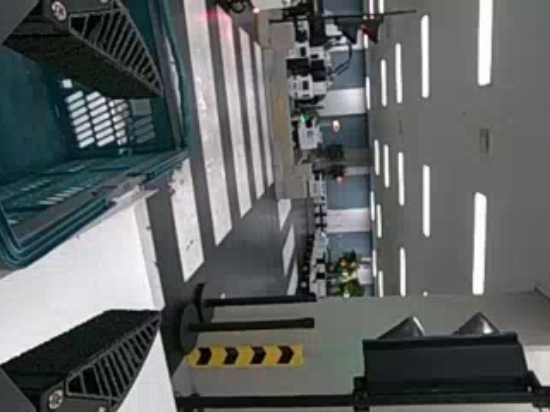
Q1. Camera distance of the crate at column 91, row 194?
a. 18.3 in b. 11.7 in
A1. b

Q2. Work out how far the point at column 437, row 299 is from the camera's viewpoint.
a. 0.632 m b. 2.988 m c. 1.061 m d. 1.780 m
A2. b

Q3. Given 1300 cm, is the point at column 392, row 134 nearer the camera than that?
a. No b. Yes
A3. b

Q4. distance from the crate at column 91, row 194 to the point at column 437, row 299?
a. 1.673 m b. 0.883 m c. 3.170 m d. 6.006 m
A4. c

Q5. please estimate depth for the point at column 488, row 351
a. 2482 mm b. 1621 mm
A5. b

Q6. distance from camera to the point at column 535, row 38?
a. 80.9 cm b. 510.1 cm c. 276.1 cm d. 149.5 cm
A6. c

